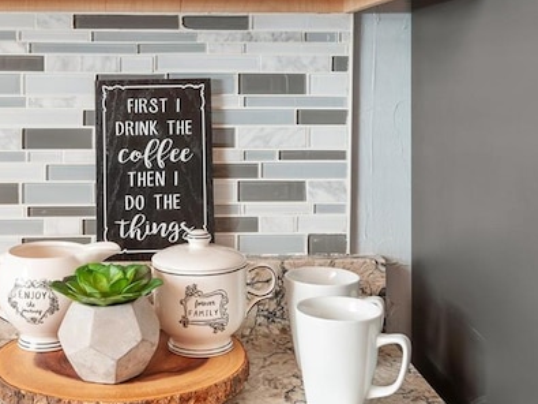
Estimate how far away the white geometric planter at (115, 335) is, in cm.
86.7
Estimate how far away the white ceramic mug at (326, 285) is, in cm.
103.0
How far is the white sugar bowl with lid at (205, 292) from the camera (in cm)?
96.1
